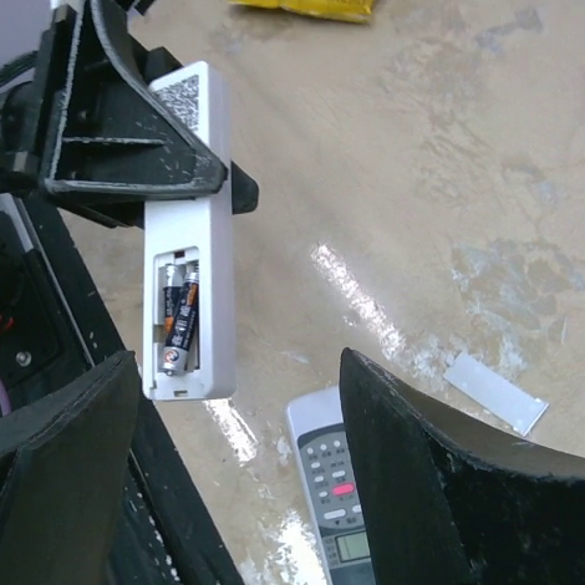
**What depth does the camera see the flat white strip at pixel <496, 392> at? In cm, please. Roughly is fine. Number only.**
33

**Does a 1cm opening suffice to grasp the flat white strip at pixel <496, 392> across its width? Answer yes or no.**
No

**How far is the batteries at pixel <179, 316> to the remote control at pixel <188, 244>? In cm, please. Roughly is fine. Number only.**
3

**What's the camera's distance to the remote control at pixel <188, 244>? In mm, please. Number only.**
203

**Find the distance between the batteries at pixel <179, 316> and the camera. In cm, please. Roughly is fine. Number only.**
20

